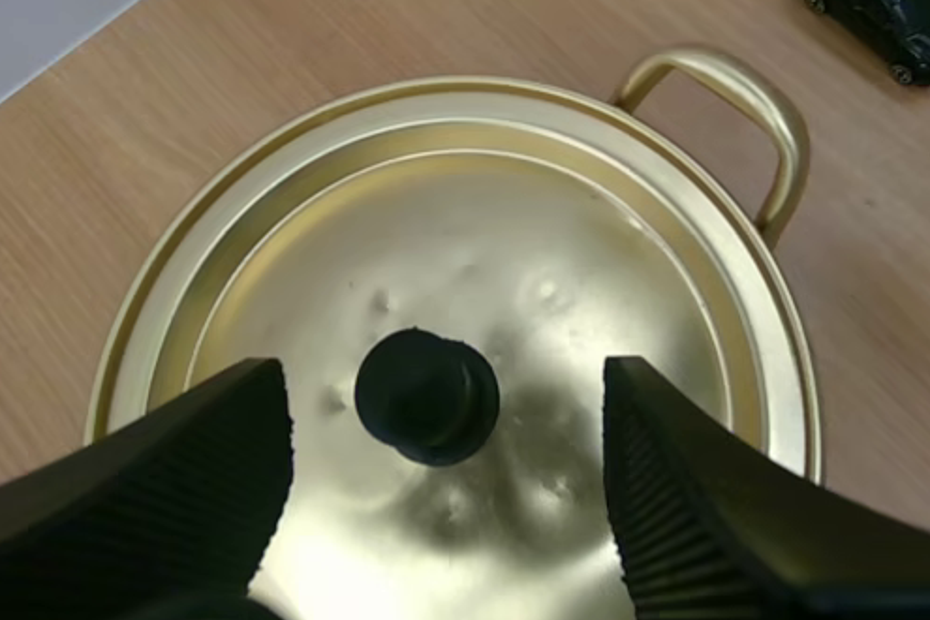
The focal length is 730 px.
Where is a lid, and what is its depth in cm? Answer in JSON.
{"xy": [547, 282], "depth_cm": 18.0}
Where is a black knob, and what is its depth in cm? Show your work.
Location: (429, 395)
Endpoints: (407, 457), (446, 339)
Apparent size = sqrt((446 - 407)^2 + (457 - 339)^2) = 124 px
Physical size ≈ 2.7 cm
Depth = focal length * physical size / apparent size = 730 * 2.7 / 124 = 15.9 cm
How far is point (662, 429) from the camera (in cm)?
8.7
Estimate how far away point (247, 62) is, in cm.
29.8
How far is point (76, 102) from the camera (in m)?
0.30
